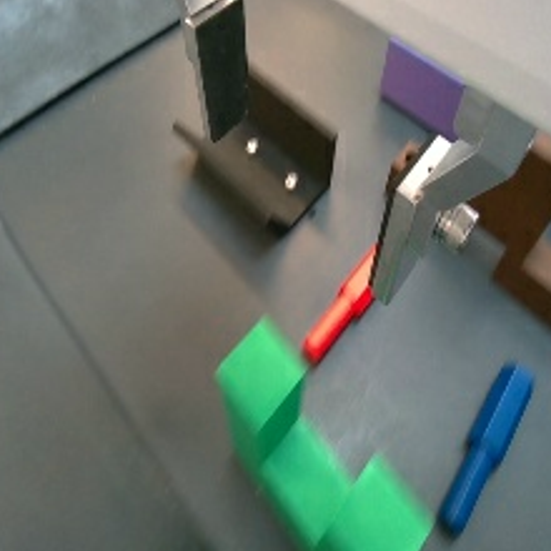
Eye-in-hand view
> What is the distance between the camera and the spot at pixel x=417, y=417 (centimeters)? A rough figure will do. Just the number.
28
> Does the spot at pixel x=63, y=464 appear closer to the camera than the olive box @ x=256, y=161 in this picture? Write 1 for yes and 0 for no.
1
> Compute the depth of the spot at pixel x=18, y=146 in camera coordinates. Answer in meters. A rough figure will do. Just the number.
0.39
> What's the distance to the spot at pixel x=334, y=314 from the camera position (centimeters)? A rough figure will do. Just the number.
29
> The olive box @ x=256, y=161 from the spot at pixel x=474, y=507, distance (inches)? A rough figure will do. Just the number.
11
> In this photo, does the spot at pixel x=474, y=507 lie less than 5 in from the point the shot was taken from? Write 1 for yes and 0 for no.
0
